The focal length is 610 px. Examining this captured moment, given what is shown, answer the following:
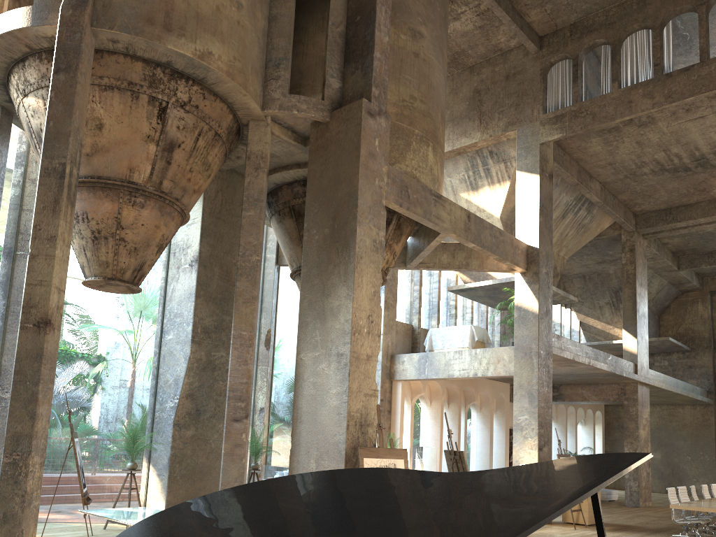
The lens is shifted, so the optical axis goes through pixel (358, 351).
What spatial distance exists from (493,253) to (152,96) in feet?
25.0

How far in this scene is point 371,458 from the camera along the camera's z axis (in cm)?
793

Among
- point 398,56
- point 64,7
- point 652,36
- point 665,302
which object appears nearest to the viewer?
point 64,7

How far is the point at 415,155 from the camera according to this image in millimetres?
11372

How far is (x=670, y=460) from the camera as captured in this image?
26723 mm

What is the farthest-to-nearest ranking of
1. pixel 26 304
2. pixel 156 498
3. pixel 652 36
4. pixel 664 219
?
1. pixel 664 219
2. pixel 652 36
3. pixel 156 498
4. pixel 26 304

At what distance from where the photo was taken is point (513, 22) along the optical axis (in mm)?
13936

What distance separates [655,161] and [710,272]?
11916 millimetres

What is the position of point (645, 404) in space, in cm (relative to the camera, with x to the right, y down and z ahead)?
(924, 170, 1974)

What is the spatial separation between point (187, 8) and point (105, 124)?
180cm

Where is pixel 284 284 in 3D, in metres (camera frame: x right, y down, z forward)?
(-6.93, -6.39, 58.30)

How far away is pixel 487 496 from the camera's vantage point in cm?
152

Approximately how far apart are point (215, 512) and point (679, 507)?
11.2 metres

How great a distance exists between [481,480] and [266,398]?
12.8 m

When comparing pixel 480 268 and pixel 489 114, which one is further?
pixel 489 114

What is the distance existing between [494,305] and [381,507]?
19.0 m

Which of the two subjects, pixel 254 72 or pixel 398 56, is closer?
pixel 254 72

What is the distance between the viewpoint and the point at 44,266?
678 centimetres

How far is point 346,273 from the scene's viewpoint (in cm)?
854

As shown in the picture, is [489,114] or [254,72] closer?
[254,72]

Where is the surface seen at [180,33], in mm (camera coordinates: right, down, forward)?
(-2241, -4010, 7739)

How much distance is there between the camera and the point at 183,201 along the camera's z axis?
9.03 m

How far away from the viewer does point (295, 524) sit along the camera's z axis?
1515 millimetres
